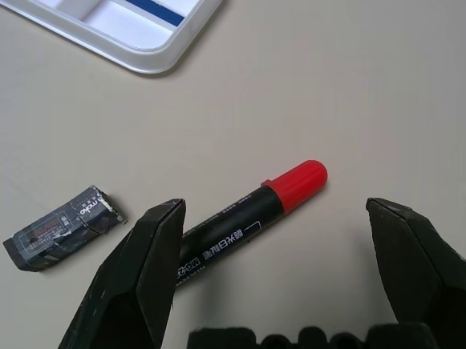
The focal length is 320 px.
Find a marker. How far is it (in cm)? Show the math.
Location: (248, 221)
Edges: (235, 202), (257, 235)
Span in the image = sqrt((257 - 235)**2 + (235 - 202)**2) = 40 px
True span ~ 2.0 cm
Distance from the camera = focal length * true span / span in the image = 320 * 2.0 / 40 = 16.0 cm
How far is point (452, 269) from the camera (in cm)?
7.9
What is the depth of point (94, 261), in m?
0.146
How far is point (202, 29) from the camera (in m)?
0.199
